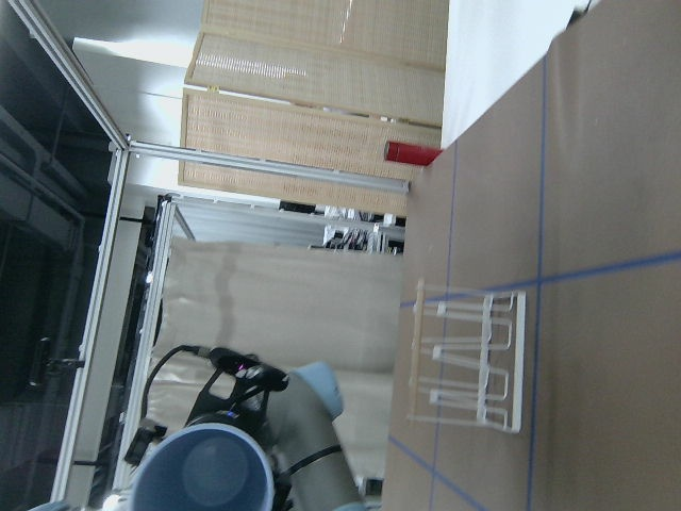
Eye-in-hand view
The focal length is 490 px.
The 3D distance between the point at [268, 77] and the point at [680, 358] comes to 1.890 metres.
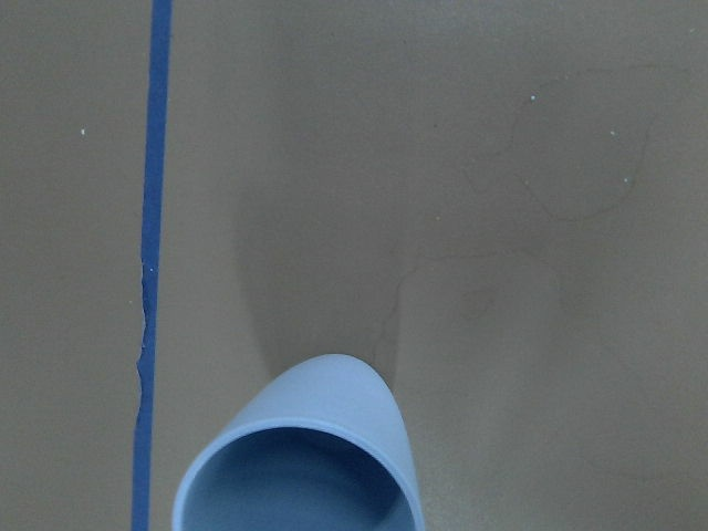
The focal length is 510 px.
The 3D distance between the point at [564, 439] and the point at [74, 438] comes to 0.256 metres.
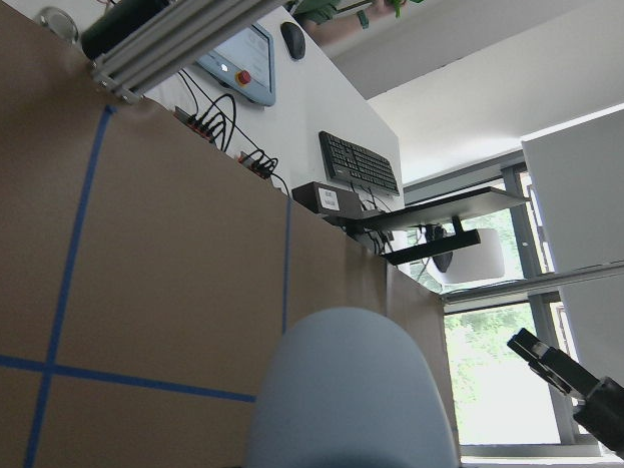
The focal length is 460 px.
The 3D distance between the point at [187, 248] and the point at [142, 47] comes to 0.273 metres.
